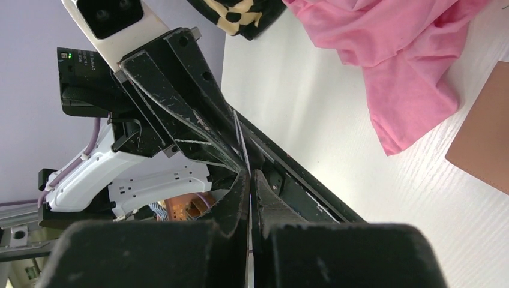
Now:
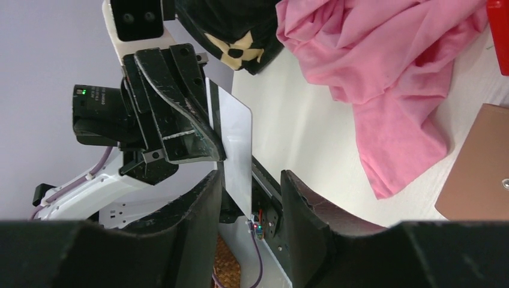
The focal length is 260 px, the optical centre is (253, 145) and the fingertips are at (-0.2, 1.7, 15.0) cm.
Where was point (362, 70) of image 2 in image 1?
[374, 32]
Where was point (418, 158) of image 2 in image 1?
[428, 115]
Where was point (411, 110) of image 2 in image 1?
[425, 70]
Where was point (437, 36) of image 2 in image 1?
out of view
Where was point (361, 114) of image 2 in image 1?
[372, 77]
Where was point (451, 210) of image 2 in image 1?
[462, 160]
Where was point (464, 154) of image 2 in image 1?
[476, 108]
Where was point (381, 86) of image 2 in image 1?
[393, 48]
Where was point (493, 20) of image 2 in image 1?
out of view
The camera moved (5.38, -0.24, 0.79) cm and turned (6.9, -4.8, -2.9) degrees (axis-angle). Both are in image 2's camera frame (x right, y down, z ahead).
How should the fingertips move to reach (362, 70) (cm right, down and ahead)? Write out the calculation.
Same point in image 1: (374, 32)
Lens distortion: small
With the camera's turn undone = (374, 32) rotated by (-6.9, 4.8, 2.9) degrees = (401, 70)
Shift in x = 401 - 362 = 39 px
Pixels from centre = 401 - 253 = 148 px
Depth = (focal length · move right - pixels from centre · move ahead) / shift = (260 · 5.38 - 148 · 0.79) / 39 = (1398.8 - 116.92) / 39 = 1281.88 / 39 = 32.9 cm
Right of the camera = (x - centre x) · depth / focal length = (362 - 253) · 32.9 / 260 = 13.8 cm
Down from the camera = (y - centre y) · depth / focal length = (70 - 145) · 32.9 / 260 = -9.5 cm
Offset = (right, down, depth) - fingertips = (13.8, -9.5, 32.9) - (-0.2, 1.7, 15.0) = (14.0, -11.2, 17.9) cm
Would closing now pinch that exact spot? no
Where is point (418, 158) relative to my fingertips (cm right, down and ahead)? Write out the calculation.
Same point in image 1: (428, 115)
Lens distortion: small
With the camera's turn undone = (428, 115) rotated by (-6.9, 4.8, 2.9) degrees = (461, 156)
Shift in x = 461 - 418 = 43 px
Pixels from centre = 461 - 253 = 208 px
Depth = (focal length · move right - pixels from centre · move ahead) / shift = (260 · 5.38 - 208 · 0.79) / 43 = (1398.8 - 164.32) / 43 = 1234.48 / 43 = 28.7 cm
Right of the camera = (x - centre x) · depth / focal length = (418 - 253) · 28.7 / 260 = 18.2 cm
Down from the camera = (y - centre y) · depth / focal length = (158 - 145) · 28.7 / 260 = 1.4 cm
Offset = (right, down, depth) - fingertips = (18.2, 1.4, 28.7) - (-0.2, 1.7, 15.0) = (18.4, -0.3, 13.7) cm
Would closing now pinch that exact spot? no
